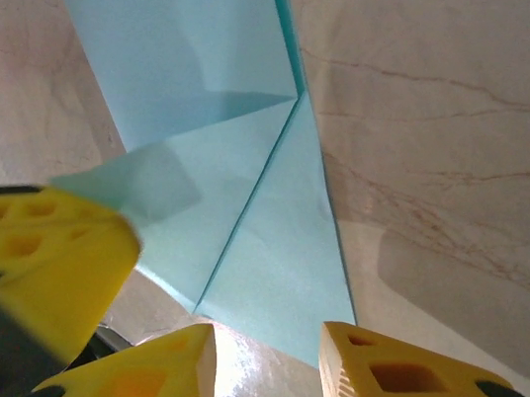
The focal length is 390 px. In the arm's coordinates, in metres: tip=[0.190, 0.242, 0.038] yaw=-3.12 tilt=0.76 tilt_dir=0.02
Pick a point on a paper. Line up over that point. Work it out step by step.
Paper: at (189, 40)
Where the gripper would land: (337, 284)
Offset right in the image ≈ -0.054 m
Offset up in the image ≈ 0.064 m
Image right, in the arm's axes = (cos(yaw), sin(yaw)) = (cos(-3.12), sin(-3.12)) = (-1.000, -0.022)
Image up, in the arm's axes = (-sin(yaw), cos(yaw)) = (0.022, -1.000)
Move = offset right × image right + offset up × image up = -0.054 × (-1.000, -0.022) + 0.064 × (0.022, -1.000) = (0.055, -0.063) m
New position = tip + move = (0.190, 0.242) + (0.055, -0.063) = (0.245, 0.179) m
Length of the move = √(0.055² + (-0.063)²) = 0.084 m
Lined up before the move (within 0.02 m)? 0.084 ≥ 0.02, so no
